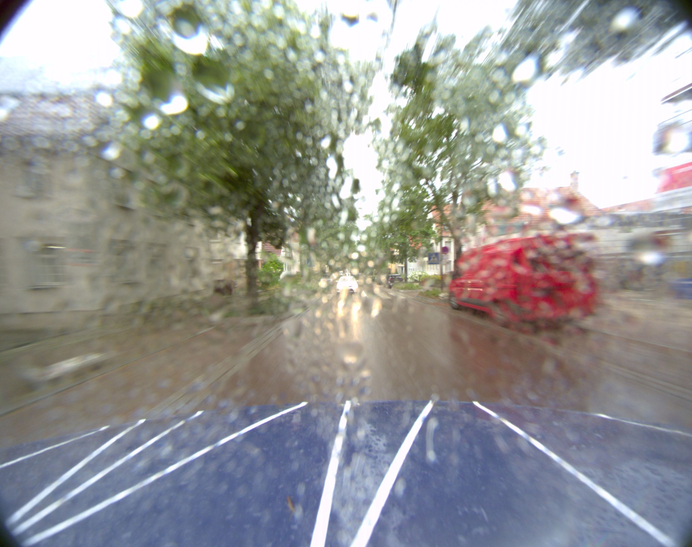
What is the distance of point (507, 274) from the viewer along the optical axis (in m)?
6.41

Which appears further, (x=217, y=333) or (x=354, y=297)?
(x=354, y=297)

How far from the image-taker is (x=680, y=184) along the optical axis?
10.4m

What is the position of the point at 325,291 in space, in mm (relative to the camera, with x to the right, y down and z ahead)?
(-1763, 1584, 21640)

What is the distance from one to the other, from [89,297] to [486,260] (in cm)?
1193

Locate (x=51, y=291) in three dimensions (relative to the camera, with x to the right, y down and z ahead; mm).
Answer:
(-8755, 536, 7477)

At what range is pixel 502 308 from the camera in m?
6.84

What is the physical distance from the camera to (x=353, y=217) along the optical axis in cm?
1047

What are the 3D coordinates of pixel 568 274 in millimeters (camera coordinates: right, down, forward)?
(5207, 21, 5718)

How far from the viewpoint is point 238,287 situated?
18.2 meters

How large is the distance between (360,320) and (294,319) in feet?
8.28

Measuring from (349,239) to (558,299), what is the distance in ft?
131

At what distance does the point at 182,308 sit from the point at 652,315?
16.5 meters

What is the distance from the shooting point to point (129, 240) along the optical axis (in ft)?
28.8

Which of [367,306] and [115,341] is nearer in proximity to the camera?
[115,341]

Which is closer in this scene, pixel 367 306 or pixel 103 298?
pixel 103 298

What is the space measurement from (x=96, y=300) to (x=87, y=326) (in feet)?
2.62

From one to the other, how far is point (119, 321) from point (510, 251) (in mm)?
11346

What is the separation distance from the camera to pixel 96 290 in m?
7.52

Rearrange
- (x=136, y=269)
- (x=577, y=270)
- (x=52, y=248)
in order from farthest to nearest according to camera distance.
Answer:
(x=136, y=269), (x=52, y=248), (x=577, y=270)

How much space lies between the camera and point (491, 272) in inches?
284

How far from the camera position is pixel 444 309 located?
11.4 meters

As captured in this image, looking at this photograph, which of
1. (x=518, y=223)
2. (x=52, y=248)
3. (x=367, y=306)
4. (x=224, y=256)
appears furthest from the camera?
(x=518, y=223)
